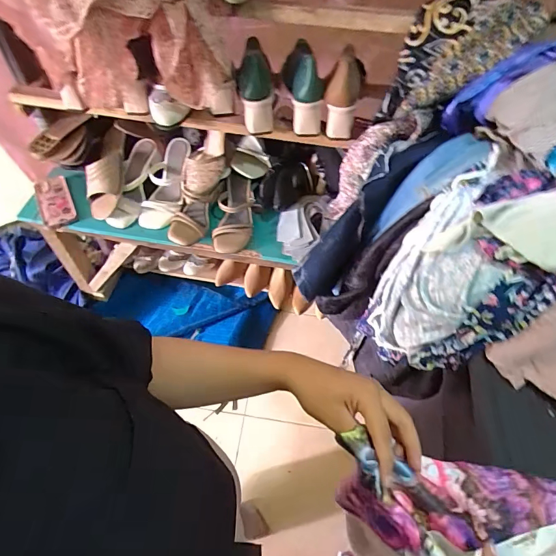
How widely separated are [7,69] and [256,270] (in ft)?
2.560

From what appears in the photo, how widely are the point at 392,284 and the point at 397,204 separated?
0.385 feet

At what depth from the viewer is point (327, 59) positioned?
1.028m

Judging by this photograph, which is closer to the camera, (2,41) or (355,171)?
(355,171)

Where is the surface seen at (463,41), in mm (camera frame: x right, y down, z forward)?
(257, -327, 534)

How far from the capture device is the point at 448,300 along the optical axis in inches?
18.66

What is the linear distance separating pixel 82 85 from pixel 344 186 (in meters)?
0.450

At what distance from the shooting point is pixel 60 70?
2.240 ft

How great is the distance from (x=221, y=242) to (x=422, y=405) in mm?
543

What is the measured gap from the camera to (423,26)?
0.550 m

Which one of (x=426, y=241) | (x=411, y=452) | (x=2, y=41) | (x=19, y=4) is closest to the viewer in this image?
(x=411, y=452)

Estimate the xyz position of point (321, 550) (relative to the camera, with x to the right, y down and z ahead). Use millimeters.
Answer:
(124, 769, 1088)

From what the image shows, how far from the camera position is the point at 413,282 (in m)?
0.515

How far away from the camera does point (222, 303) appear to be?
1.438m

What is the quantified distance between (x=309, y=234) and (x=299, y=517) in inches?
33.45

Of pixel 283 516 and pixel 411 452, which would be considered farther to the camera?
pixel 283 516

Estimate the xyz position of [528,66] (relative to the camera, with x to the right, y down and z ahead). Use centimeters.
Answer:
(32.5, -27.5, 50.1)

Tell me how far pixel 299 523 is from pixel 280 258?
0.801 meters

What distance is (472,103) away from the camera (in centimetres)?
55.3

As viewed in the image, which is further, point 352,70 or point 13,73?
point 13,73

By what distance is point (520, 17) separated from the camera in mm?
523

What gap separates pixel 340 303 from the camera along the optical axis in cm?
66.1

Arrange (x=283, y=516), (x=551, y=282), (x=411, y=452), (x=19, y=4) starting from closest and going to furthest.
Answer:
(x=411, y=452)
(x=551, y=282)
(x=19, y=4)
(x=283, y=516)
